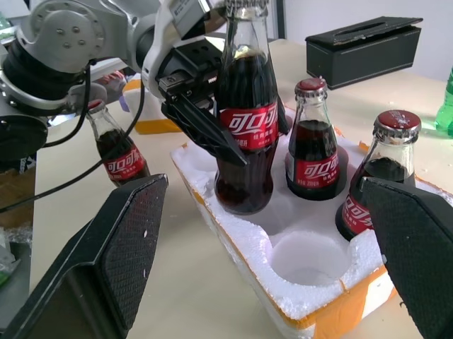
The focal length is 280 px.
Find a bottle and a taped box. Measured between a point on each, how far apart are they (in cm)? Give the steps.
Bottle: at (245, 95), depth ≈ 18.7 cm
Taped box: at (320, 294), depth ≈ 18.5 cm
Gap across the image ≈ 14.1 cm
Depth gap = 18.7 − 18.5 = 0.2 cm
Straight-line distance = √(gap across the image² + depth gap²) = √(14.1² + 0.2²) = 14.1 cm
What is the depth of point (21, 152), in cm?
29.5
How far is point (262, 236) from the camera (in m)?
0.236
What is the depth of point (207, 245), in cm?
34.8
